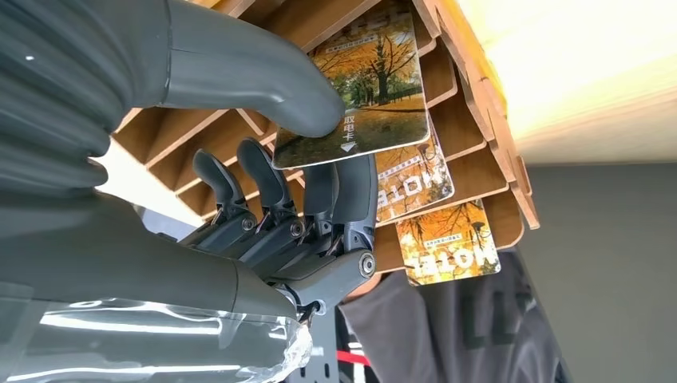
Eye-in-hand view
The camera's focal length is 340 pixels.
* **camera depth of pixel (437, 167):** 0.181 m.
